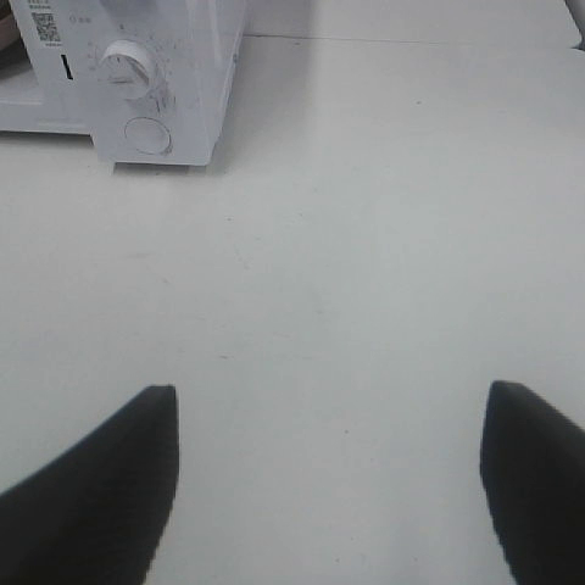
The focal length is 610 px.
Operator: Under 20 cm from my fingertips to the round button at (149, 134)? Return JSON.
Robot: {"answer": false}
